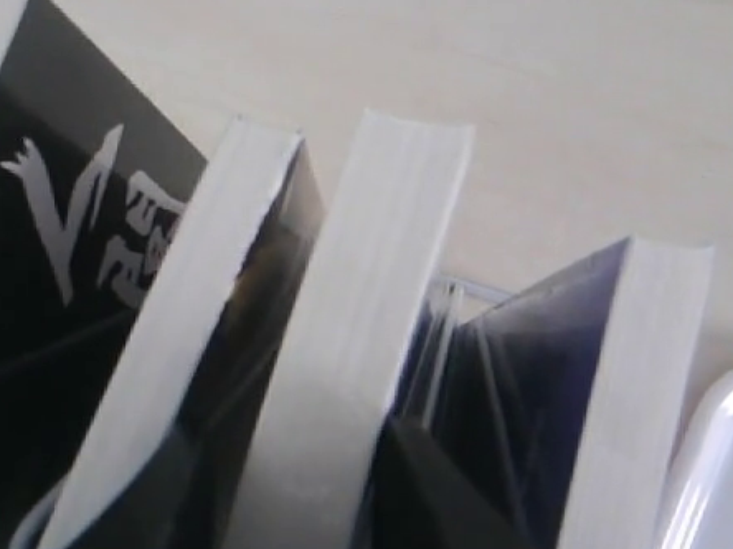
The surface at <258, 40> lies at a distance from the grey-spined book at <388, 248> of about 25.4 cm.
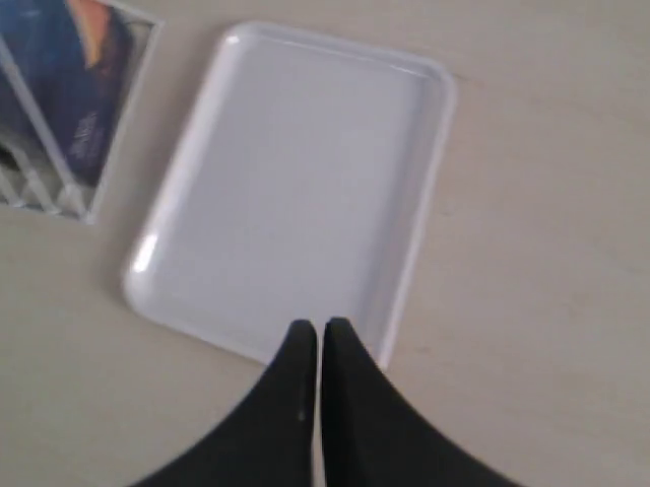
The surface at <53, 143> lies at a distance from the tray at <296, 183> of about 17.9 cm.
